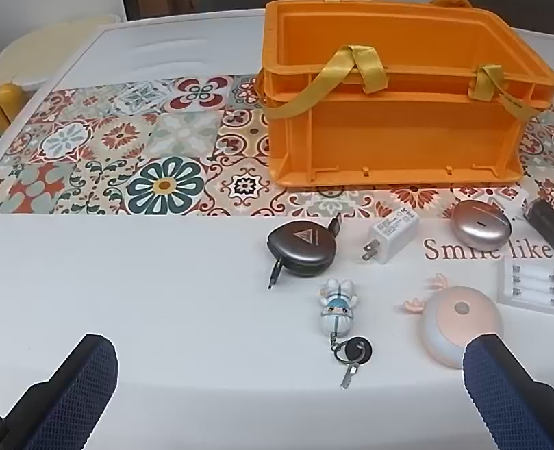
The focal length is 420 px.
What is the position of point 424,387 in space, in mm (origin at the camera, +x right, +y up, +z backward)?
(115, -128, -300)

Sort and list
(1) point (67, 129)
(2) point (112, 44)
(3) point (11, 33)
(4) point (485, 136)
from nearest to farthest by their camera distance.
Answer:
(4) point (485, 136) → (1) point (67, 129) → (2) point (112, 44) → (3) point (11, 33)

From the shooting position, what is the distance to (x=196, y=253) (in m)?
0.398

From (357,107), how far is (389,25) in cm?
17.5

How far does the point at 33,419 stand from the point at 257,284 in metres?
0.303

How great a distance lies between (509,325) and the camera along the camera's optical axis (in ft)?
1.071

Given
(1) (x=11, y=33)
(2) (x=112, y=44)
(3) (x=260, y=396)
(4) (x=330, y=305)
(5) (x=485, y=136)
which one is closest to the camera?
(3) (x=260, y=396)

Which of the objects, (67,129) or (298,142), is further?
(67,129)

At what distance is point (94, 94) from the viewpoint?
622 millimetres

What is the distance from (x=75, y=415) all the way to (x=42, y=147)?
558 millimetres

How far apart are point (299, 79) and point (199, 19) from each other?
0.584 m

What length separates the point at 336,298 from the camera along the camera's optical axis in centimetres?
33.5

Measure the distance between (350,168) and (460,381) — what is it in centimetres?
24.2

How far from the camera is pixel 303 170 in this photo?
437 mm

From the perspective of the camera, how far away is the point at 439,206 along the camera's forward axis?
1.387ft

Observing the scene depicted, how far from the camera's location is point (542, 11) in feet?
2.460

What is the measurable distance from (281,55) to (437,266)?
249 millimetres

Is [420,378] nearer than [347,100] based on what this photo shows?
Yes

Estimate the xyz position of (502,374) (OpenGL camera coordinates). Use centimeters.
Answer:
(5.4, -3.6, -8.6)

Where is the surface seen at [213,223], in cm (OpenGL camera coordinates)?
(-6.4, 0.1, -42.2)

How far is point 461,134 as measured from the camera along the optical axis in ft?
1.309

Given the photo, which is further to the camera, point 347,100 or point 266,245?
point 266,245

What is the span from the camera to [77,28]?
1.509 m
